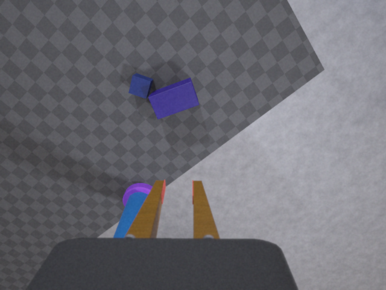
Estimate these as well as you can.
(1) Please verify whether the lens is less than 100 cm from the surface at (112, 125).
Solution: yes
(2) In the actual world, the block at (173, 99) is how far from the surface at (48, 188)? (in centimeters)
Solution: roughly 40.8 cm
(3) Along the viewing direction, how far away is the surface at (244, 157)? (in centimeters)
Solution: It's 148.9 cm away.
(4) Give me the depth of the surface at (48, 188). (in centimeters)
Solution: It's 54.0 cm away.
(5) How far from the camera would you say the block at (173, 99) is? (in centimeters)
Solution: Its depth is about 39.4 cm.
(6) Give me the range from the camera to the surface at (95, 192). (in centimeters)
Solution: 55.0 cm.
